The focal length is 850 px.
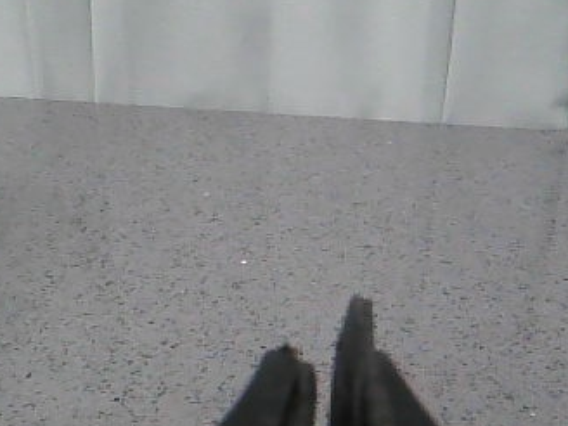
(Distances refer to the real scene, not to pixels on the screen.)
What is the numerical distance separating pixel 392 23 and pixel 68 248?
1.158 feet

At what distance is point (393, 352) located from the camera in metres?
0.445

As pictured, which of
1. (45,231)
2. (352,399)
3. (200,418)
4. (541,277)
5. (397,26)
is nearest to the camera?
(352,399)

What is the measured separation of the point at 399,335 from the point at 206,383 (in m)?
0.109

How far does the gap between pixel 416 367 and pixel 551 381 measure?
0.068 meters

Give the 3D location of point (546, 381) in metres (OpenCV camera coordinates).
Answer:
(0.133, 0.085, 0.423)

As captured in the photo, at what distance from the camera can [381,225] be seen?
57.9 cm

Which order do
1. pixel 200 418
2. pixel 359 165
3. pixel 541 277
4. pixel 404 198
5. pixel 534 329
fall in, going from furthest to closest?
pixel 359 165 → pixel 404 198 → pixel 541 277 → pixel 534 329 → pixel 200 418

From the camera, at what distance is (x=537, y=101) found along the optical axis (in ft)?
2.461

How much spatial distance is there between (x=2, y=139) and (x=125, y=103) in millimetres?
125

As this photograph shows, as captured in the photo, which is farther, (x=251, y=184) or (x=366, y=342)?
(x=251, y=184)

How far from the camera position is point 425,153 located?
0.702 metres

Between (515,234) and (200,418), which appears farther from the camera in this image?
(515,234)

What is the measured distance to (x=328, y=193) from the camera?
2.049 ft

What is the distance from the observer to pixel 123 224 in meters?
0.574

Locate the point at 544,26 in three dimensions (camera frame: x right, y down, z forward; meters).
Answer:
(0.224, -0.160, 0.719)

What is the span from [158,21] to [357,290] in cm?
36.3

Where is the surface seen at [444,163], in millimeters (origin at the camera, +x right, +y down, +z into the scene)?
(130, -40, 680)

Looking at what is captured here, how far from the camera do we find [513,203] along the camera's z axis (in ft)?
2.016

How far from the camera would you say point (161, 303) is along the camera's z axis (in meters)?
0.486

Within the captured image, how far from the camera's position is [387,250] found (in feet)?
1.793

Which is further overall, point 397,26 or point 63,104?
point 63,104

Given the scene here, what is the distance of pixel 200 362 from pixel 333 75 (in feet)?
1.293
